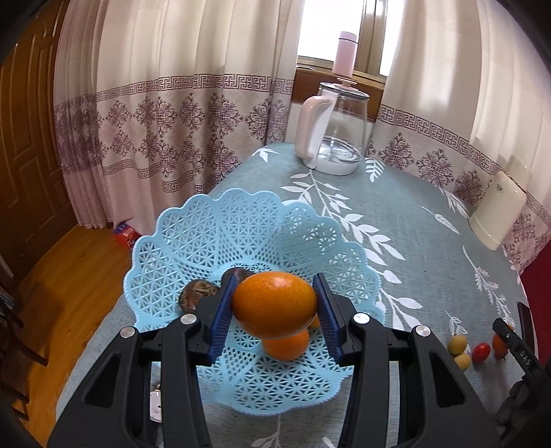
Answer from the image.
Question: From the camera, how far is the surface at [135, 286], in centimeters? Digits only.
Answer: 13.0

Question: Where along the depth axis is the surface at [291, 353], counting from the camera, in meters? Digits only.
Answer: 0.140

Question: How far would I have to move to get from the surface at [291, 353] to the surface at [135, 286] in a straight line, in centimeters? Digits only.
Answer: 12.9

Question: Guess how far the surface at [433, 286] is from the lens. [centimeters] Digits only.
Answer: 23.6

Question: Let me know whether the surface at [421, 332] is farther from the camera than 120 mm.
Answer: Nope.

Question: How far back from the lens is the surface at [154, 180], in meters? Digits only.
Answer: 0.888

